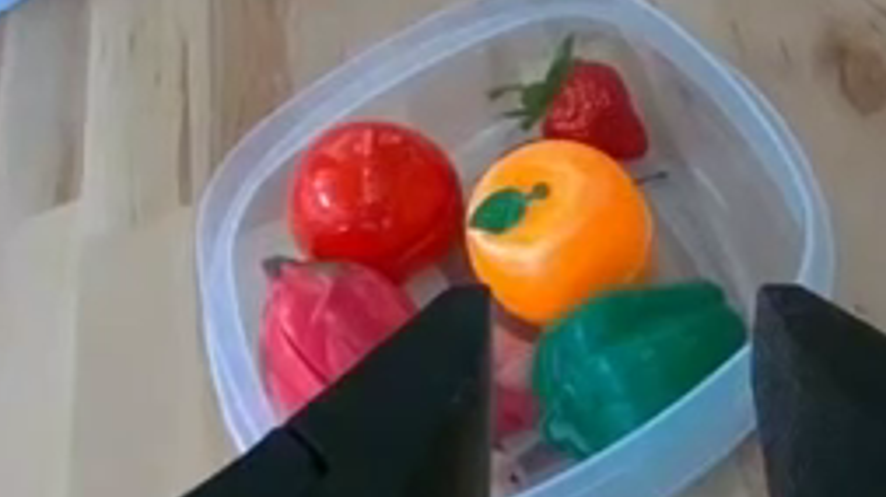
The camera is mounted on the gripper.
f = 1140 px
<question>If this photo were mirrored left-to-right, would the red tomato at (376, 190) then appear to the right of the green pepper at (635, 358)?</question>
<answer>yes</answer>
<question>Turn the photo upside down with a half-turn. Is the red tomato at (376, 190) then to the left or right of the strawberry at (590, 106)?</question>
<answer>right</answer>
